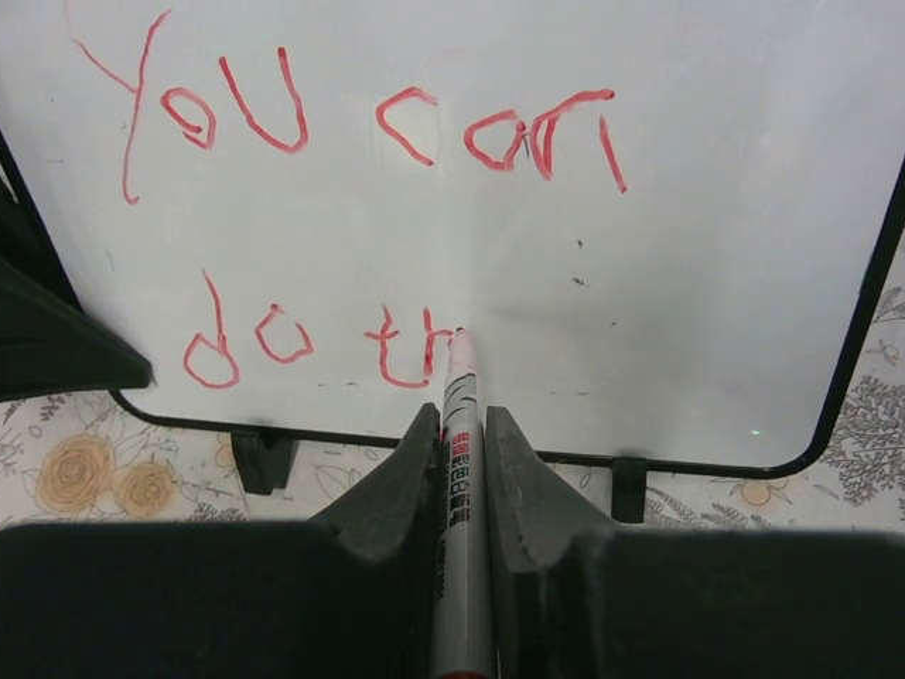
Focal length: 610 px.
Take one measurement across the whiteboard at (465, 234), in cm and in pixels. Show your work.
Real size ≈ 29.0 cm
Edge pixels: (50, 234), (878, 234)
Size in pixels = 878 - 50 = 828 px
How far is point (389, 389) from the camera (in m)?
0.246
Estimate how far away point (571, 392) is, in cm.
23.2
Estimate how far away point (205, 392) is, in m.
0.266
